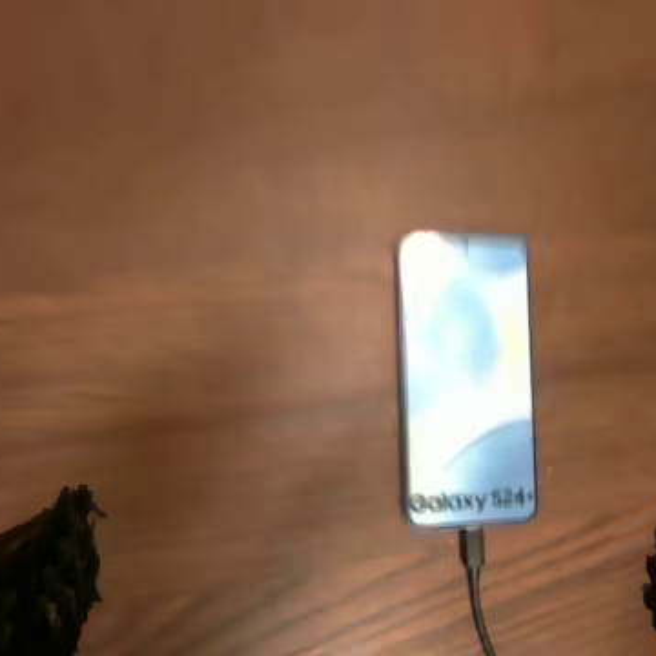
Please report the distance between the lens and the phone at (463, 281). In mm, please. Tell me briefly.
The camera is separated from the phone at (463, 281) by 333 millimeters.
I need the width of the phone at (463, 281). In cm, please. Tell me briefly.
The physical width of the phone at (463, 281) comes out to 7.4 centimeters.
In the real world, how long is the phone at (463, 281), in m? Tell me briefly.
The physical length of the phone at (463, 281) comes to roughly 0.162 meters.
